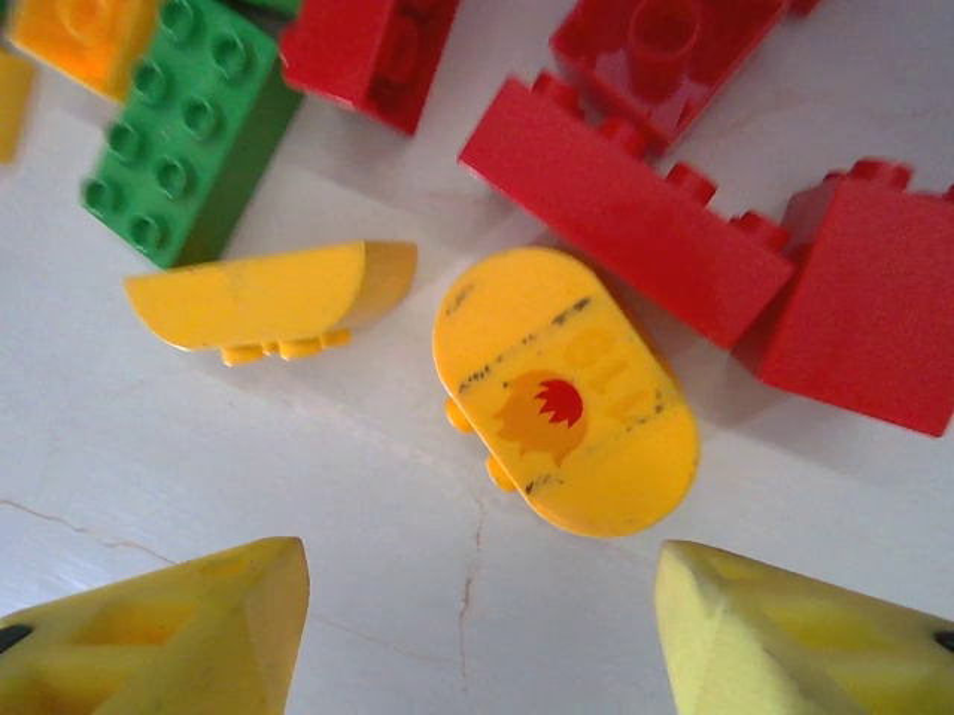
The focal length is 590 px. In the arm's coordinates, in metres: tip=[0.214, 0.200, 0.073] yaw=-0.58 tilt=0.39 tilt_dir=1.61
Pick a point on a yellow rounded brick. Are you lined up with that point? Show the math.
Yellow rounded brick: pixel (585, 423)
Spot straight below the gripper: (514, 497)
Gap right in the picture ≈ 0.014 m
Gap up in the picture ≈ 0.017 m
Picture right, in the arm's axes = (cos(yaw), sin(yaw)) = (cos(-0.58), sin(-0.58)) = (0.836, -0.548)
Picture up, in the arm's axes = (-sin(yaw), cos(yaw)) = (0.548, 0.836)
Move = gap right × picture right + gap up × picture up = 0.014 × (0.836, -0.548) + 0.017 × (0.548, 0.836) = (0.021, 0.007) m
New position = tip + move = (0.214, 0.200) + (0.021, 0.007) = (0.235, 0.207) m
Length of the move = √(0.021² + 0.007²) = 0.022 m
Lined up (within 0.02 m)? 0.022 ≥ 0.02, so no
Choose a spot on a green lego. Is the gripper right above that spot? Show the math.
Green lego: pixel (194, 140)
Spot straight below the gripper: (514, 497)
Gap right in the picture ≈ -0.082 m
Gap up in the picture ≈ 0.078 m
Picture right, in the arm's axes = (cos(yaw), sin(yaw)) = (cos(-0.58), sin(-0.58)) = (0.836, -0.548)
Picture up, in the arm's axes = (-sin(yaw), cos(yaw)) = (0.548, 0.836)
Move = gap right × picture right + gap up × picture up = -0.082 × (0.836, -0.548) + 0.078 × (0.548, 0.836) = (-0.026, 0.110) m
New position = tip + move = (0.214, 0.200) + (-0.026, 0.110) = (0.188, 0.310) m
Length of the move = √((-0.026)² + 0.110²) = 0.113 m
Lined up (within 0.02 m)? 0.113 ≥ 0.02, so no
